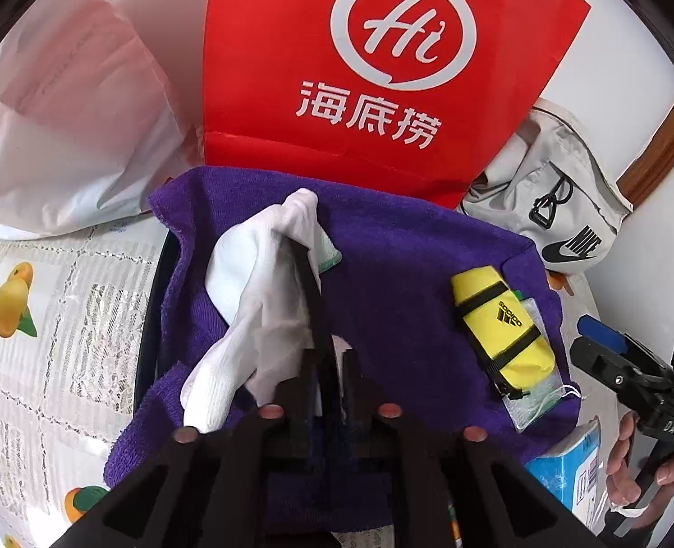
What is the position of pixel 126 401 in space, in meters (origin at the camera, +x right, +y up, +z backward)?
(-0.120, -0.071, -0.112)

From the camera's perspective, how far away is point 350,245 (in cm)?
20.8

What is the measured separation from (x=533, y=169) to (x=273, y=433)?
30.4 cm

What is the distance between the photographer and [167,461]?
0.163ft

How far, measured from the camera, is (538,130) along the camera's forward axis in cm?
18.3

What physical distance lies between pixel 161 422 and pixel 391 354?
14.3 centimetres

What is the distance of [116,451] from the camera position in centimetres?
7.0

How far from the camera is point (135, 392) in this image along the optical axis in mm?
93

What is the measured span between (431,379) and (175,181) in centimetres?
21.4

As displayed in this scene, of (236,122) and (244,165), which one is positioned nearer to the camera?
(236,122)

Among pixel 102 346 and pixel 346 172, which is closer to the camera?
pixel 102 346

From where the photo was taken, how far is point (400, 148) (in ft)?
0.60

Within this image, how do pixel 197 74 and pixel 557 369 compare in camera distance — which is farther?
pixel 557 369

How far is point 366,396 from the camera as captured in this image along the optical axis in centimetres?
8.5

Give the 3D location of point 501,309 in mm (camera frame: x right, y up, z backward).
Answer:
(128, -26, -188)

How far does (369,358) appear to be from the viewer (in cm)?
16.8

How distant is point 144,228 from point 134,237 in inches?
0.41
